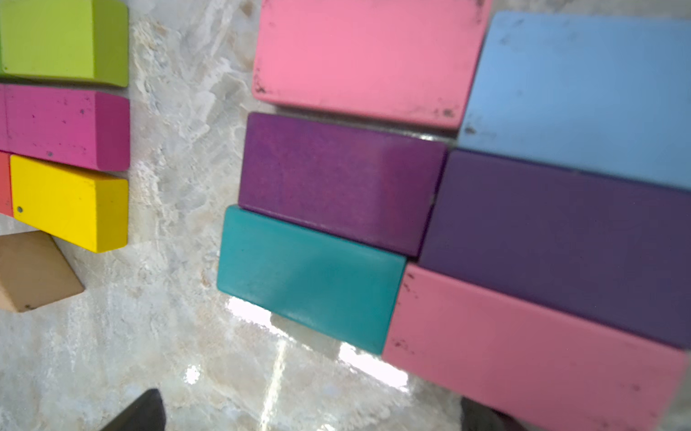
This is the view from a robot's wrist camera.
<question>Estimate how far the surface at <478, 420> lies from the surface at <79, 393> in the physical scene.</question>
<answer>approx 21.0 centimeters</answer>
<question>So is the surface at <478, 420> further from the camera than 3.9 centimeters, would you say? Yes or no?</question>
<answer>yes</answer>
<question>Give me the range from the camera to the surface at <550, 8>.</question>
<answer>8.5 centimeters, roughly.</answer>
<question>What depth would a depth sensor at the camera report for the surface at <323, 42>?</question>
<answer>The surface at <323, 42> sits about 8.7 centimeters away.</answer>
